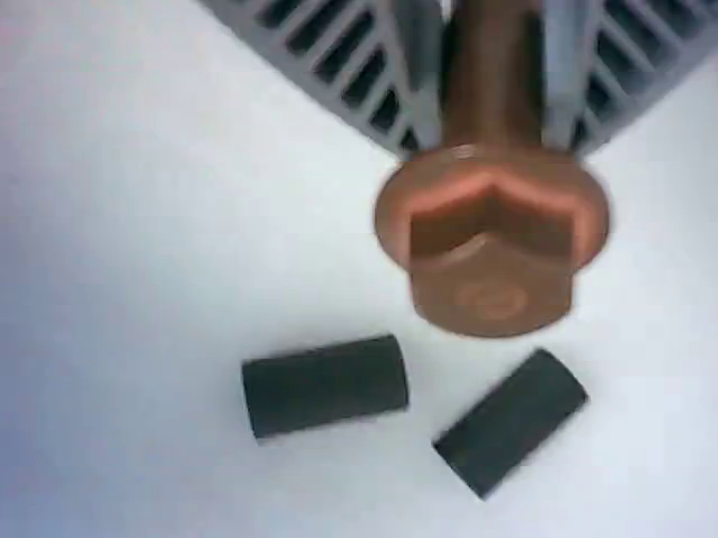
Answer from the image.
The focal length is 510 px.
- What depth does the camera see the surface at (251, 350) at? Report lengths in cm.
- Approximately 26.1 cm.
- What depth does the camera see the surface at (252, 343) at? Report lengths in cm.
- Approximately 26.1 cm.
- What depth does the camera see the surface at (568, 333) at? Report lengths in cm.
- Approximately 23.8 cm.
- What depth does the camera see the surface at (47, 423) at? Report lengths in cm.
- Approximately 27.8 cm.
- What depth does the camera see the surface at (708, 206) at? Report lengths in cm.
- Approximately 22.7 cm.
